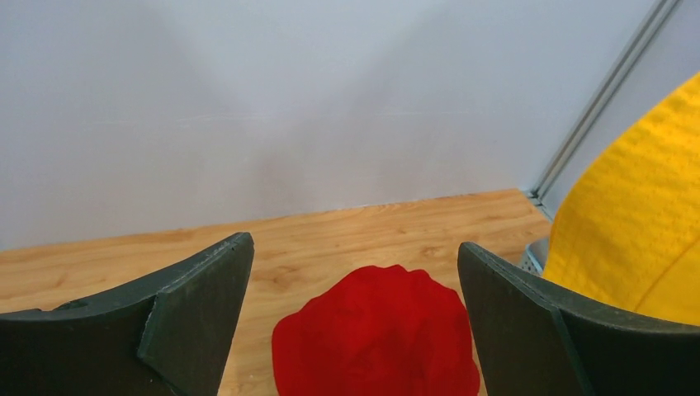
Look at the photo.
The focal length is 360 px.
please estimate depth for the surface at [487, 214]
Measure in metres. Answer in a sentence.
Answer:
In camera coordinates, the surface at [487, 214] has a depth of 0.862 m.
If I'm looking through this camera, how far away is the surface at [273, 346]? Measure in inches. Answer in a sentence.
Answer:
In this image, the depth of the surface at [273, 346] is roughly 16.5 in.
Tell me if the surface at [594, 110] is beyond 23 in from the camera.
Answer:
yes
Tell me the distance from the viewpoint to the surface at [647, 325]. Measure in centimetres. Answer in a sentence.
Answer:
Seen from the camera, the surface at [647, 325] lies at a depth of 6.5 cm.
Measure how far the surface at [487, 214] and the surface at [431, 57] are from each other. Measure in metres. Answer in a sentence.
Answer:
The surface at [431, 57] lies at a distance from the surface at [487, 214] of about 0.423 m.
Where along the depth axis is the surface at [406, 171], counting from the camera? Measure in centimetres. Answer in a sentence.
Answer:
The distance from the camera to the surface at [406, 171] is 77.6 cm.
